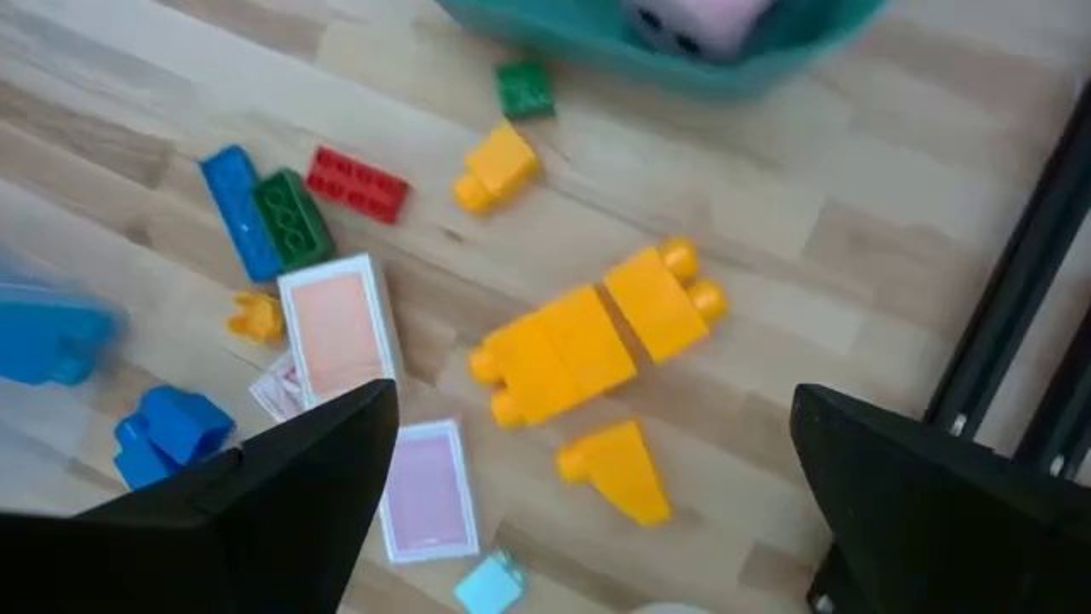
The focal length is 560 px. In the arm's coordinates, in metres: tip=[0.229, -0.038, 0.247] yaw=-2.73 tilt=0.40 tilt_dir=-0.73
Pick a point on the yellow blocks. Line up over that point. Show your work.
Yellow blocks: pixel (588, 350)
Going straight down, the gripper lands at: (629, 339)
Error right in the picture ≈ -0.023 m
Error up in the picture ≈ -0.006 m
Picture right, in the arm's axes = (cos(yaw), sin(yaw)) = (cos(-2.73), sin(-2.73)) = (-0.916, -0.400)
Picture up, in the arm's axes = (-sin(yaw), cos(yaw)) = (0.400, -0.916)
Move = error right × picture right + error up × picture up = -0.023 × (-0.916, -0.400) + (-0.006) × (0.400, -0.916) = (0.019, 0.015) m
Target = tip + move = (0.229, -0.038) + (0.019, 0.015) = (0.248, -0.023) m
Distance to move = √(0.019² + 0.015²) = 0.024 m
Already lined up (within 0.02 m)? 0.024 ≥ 0.02, so no
